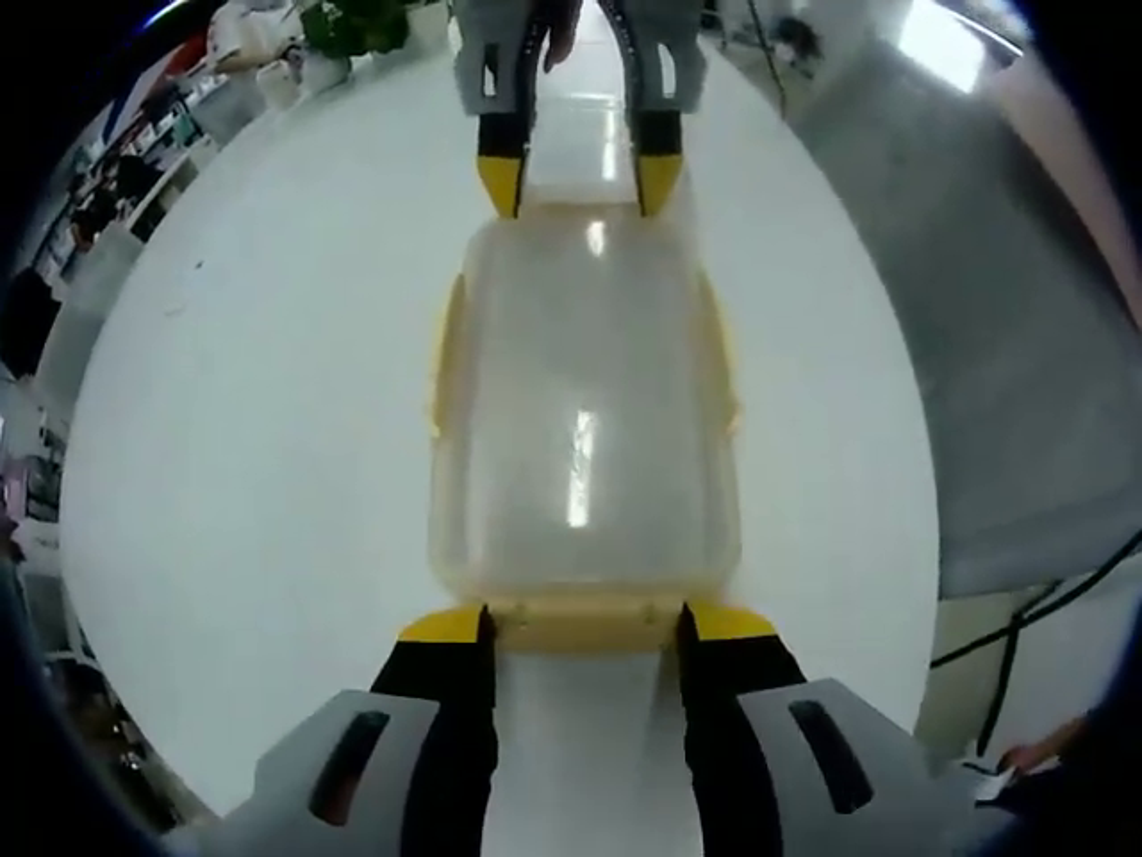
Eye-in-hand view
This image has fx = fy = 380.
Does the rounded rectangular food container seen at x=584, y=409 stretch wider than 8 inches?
nope
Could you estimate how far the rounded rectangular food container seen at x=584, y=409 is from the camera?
Roughly 5.7 inches from the viewpoint.
